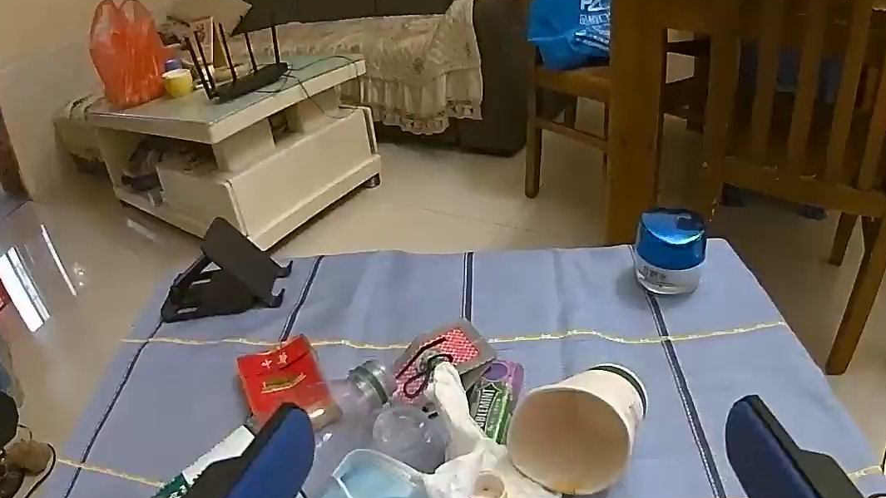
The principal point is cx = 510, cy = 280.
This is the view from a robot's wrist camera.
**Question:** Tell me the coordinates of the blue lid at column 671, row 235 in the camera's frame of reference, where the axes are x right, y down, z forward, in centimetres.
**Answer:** (13.1, -2.0, 42.3)

